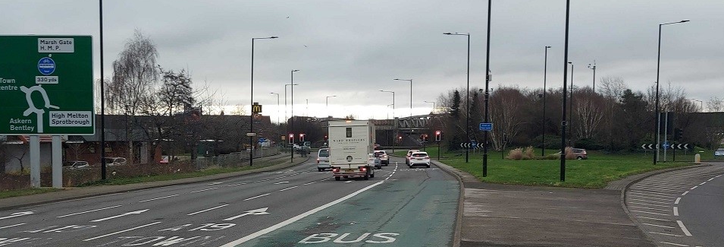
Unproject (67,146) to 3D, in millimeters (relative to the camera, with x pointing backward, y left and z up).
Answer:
(-60954, 25002, -1916)

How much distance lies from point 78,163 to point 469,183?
117 feet

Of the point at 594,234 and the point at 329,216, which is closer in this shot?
the point at 594,234

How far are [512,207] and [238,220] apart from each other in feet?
24.3

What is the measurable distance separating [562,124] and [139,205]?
16.0 metres

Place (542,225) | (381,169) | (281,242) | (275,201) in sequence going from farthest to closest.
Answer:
1. (381,169)
2. (275,201)
3. (542,225)
4. (281,242)

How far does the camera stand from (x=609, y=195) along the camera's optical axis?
25028 millimetres

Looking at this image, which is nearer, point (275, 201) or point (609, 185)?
point (275, 201)

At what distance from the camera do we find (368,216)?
18.0m

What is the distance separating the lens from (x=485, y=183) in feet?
99.7

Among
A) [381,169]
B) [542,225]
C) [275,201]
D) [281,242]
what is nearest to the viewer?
[281,242]

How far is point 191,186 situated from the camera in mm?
35499

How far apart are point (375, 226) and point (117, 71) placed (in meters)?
42.6

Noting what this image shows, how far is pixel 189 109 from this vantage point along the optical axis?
5544 cm

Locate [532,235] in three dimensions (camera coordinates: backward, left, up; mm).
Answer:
(-13896, -3268, -2131)

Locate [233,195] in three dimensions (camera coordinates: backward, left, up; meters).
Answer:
(-26.63, 4.73, -2.65)

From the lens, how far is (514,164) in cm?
4884

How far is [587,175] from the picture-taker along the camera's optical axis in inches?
1387

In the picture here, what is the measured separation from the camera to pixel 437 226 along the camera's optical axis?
1569cm

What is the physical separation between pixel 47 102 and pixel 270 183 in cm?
1203

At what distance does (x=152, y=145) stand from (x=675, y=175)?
36.6 m

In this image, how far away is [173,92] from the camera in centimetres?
5373

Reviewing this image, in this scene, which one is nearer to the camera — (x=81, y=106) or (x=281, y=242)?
(x=281, y=242)
